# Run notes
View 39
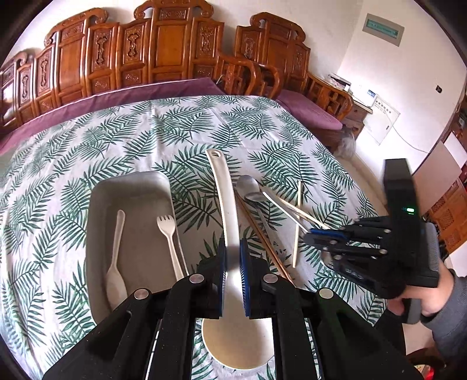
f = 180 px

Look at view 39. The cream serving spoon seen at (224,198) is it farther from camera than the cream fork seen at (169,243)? No.
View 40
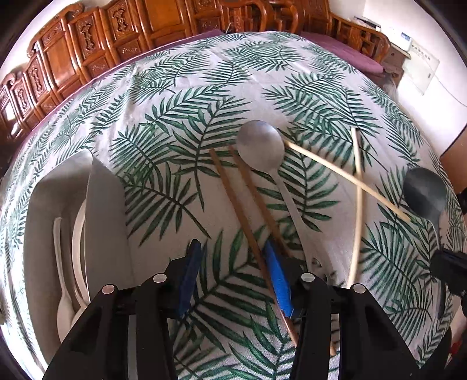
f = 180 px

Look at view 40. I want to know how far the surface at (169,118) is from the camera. It's about 0.194 meters away.
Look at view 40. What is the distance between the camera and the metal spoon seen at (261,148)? That's 0.154 meters.
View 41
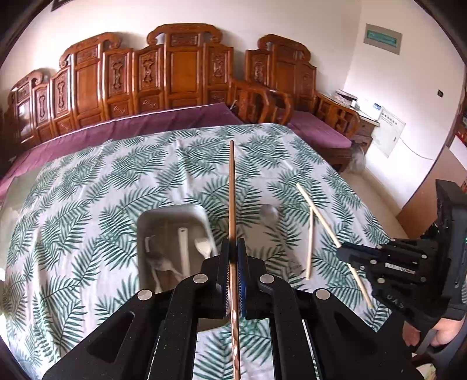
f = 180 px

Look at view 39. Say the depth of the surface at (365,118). I'd say 1.288 meters.
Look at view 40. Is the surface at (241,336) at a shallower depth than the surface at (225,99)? Yes.
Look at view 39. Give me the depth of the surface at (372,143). About 1.322 meters.
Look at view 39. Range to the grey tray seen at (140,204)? About 0.260 meters.
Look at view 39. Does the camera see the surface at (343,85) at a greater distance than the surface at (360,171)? No.
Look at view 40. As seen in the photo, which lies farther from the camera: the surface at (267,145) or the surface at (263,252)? That's the surface at (267,145).
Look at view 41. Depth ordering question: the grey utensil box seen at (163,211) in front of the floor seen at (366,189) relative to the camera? Yes.
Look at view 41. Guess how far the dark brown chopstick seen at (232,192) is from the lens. I'd estimate 0.153 meters.
